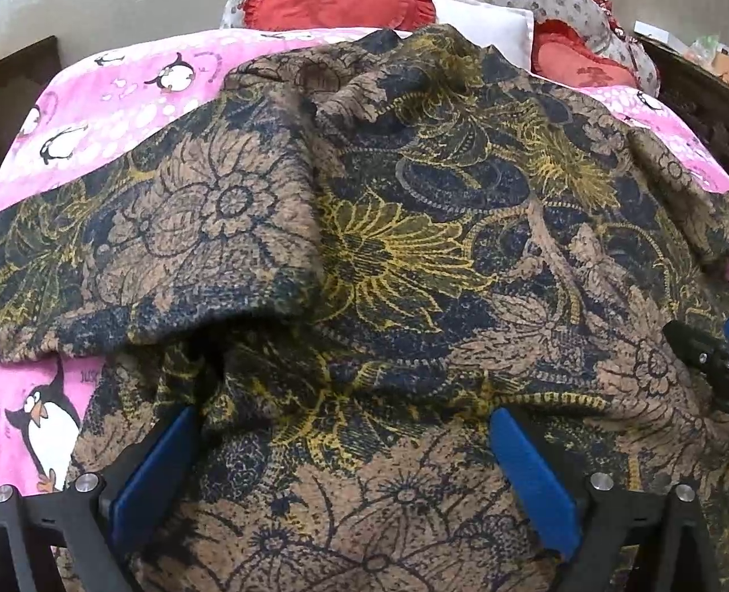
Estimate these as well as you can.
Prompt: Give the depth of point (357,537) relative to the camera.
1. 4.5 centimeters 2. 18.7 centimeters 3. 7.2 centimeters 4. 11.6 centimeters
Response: 3

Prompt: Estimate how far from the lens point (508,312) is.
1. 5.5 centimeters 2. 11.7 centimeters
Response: 2

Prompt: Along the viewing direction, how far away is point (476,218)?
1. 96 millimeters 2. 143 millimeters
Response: 2

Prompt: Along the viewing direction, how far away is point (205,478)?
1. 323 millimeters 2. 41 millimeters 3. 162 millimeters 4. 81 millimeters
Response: 4

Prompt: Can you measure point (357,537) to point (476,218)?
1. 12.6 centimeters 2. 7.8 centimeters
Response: 1

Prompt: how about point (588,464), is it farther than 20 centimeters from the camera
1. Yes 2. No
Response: 2

